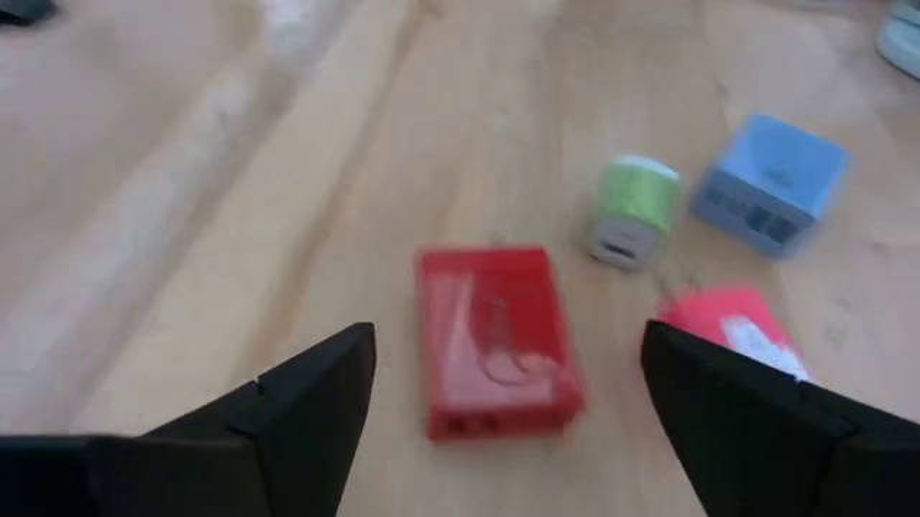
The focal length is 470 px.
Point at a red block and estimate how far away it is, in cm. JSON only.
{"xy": [495, 358], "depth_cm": 12.9}
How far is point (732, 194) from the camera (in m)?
0.189
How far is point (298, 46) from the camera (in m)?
0.264
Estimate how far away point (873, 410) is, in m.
0.063
